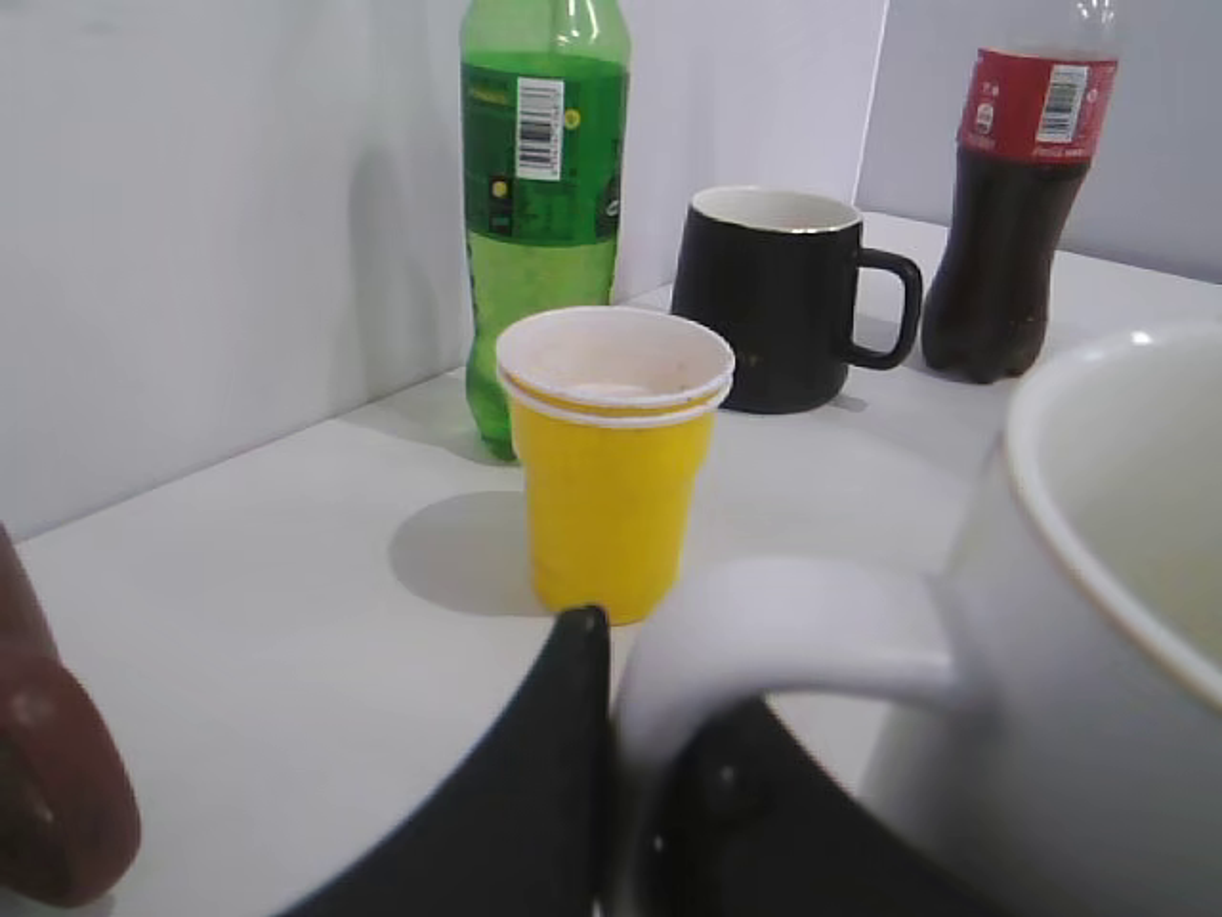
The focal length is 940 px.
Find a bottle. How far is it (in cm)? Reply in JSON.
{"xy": [545, 62], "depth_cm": 31.4}
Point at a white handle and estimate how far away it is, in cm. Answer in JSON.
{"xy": [753, 629], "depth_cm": 8.1}
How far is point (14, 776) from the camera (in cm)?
17.0
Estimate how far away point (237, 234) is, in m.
0.346
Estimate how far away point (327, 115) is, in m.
0.360
